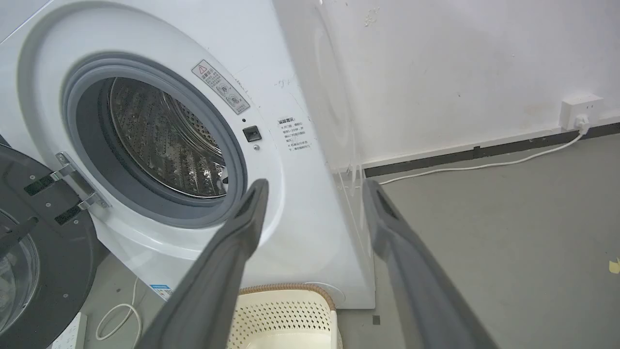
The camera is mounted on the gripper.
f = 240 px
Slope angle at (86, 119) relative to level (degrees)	48
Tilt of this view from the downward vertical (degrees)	58
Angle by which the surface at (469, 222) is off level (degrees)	0
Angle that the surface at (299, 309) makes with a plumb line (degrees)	9
